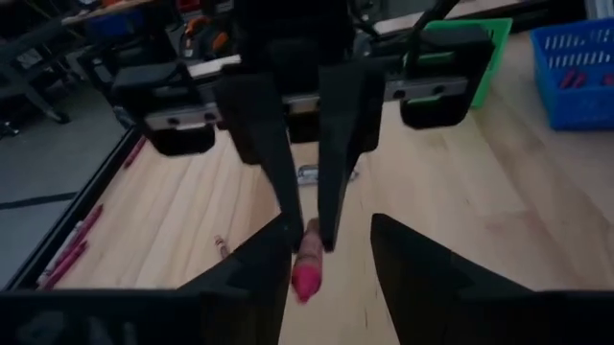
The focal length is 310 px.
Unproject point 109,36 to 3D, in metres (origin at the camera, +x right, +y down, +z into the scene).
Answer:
(-1.775, -1.235, 2.740)

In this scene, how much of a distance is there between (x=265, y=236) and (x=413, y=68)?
0.119 metres

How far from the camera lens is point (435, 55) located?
150 millimetres

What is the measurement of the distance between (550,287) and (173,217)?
1.251 ft

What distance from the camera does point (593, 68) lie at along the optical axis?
384 mm

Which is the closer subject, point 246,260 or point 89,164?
point 246,260

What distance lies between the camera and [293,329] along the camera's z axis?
25.1cm

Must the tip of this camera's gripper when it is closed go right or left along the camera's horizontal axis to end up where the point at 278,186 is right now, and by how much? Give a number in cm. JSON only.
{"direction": "left", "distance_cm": 2.2}

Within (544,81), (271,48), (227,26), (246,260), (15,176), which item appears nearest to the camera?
(246,260)

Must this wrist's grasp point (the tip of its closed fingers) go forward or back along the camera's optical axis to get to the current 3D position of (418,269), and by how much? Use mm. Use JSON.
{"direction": "back", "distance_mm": 37}

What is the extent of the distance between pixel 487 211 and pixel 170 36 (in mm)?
3398

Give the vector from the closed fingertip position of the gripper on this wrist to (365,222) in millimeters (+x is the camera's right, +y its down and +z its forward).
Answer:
(46, 28, 200)

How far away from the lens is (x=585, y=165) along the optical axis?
29.8 centimetres

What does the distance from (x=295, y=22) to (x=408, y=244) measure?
12.5cm

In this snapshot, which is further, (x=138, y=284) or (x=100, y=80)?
(x=100, y=80)

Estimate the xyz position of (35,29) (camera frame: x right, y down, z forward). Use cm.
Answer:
(-268.9, -144.1, 303.4)

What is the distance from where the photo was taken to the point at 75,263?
36.4 cm

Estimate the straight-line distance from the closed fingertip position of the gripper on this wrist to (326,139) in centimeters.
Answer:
4.1

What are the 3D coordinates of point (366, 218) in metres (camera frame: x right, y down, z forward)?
(0.058, 0.044, 0.312)

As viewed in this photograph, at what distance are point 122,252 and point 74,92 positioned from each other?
4.220 meters

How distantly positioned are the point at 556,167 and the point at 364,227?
200mm

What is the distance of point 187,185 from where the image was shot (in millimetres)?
421

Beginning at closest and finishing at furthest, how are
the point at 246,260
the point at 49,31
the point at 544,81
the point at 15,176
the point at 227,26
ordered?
1. the point at 246,260
2. the point at 544,81
3. the point at 227,26
4. the point at 15,176
5. the point at 49,31

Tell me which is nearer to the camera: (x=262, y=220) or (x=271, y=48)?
(x=271, y=48)

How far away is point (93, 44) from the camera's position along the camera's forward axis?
2743 mm

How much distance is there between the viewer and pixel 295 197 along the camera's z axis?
0.123 meters

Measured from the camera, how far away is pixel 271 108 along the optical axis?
5.45 inches
